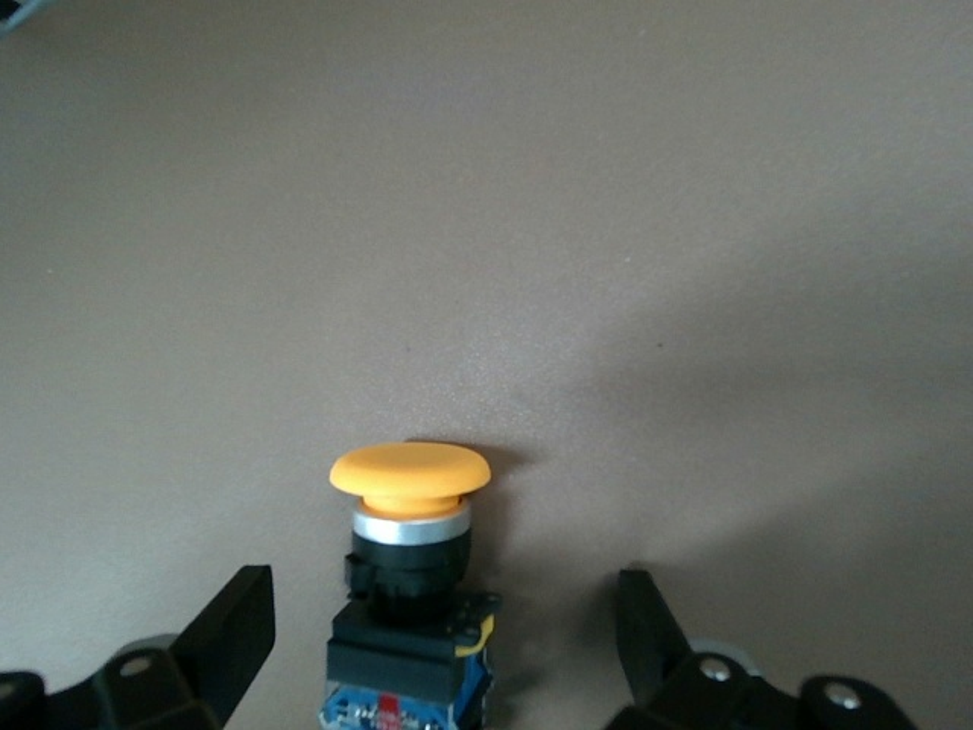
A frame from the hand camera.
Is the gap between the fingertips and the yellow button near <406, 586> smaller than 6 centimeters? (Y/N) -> Y
